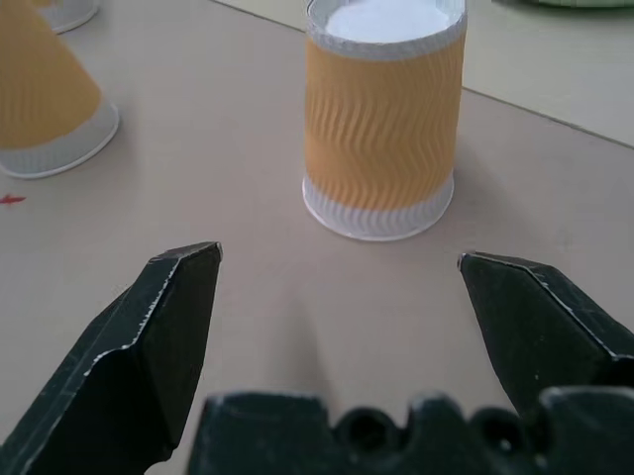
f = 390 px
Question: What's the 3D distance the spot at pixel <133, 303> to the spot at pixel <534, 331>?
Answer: 72 millimeters.

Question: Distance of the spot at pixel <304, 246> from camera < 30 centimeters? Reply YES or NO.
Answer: YES.

